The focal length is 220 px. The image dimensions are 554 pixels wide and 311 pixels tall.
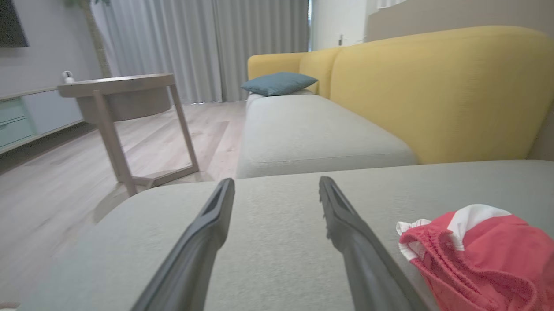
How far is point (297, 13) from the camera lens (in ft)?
10.962

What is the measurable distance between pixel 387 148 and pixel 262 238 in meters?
0.542

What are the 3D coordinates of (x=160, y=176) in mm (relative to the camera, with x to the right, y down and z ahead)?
(-647, 117, 1173)

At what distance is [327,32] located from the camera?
101.31 inches

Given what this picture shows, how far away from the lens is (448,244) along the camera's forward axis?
20.1 cm

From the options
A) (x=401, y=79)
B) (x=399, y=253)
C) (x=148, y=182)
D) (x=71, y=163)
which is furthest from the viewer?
(x=71, y=163)

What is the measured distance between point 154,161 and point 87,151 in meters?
0.782

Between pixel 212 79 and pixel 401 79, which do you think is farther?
pixel 212 79

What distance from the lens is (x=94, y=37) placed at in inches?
102.69

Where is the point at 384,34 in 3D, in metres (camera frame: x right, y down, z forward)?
(0.699, -0.790, 1.419)

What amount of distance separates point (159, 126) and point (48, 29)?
1.535 meters

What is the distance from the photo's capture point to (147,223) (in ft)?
1.107

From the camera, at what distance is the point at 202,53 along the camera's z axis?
3.400 m

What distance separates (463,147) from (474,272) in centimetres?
55.7

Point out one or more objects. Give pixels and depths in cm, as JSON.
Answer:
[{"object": "garment", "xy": [483, 253], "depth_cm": 19.4}, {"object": "wooden side table", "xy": [120, 94], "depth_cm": 81.1}, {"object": "blue pillow", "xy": [279, 82], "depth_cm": 168.2}]

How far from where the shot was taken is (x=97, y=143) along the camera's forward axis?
1903mm

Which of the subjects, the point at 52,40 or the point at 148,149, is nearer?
the point at 148,149

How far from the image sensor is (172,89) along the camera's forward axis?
1.099m
